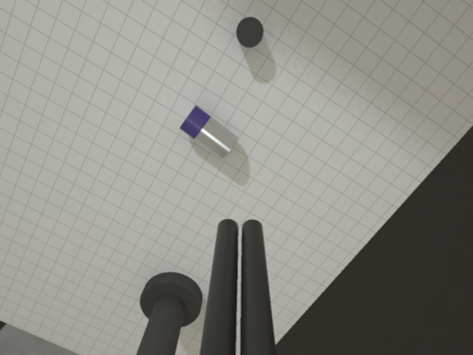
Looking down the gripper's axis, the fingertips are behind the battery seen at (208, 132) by 9.9 inches.
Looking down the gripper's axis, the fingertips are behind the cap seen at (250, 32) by 10.3 inches.
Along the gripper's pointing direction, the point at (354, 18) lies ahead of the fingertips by 11.3 inches.
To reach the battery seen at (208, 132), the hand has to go left.
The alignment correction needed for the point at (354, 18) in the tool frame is 4.7 inches to the right and 3.6 inches up.
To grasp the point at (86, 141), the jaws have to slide left.
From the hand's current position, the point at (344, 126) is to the right.
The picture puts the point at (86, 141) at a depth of 15.3 inches.
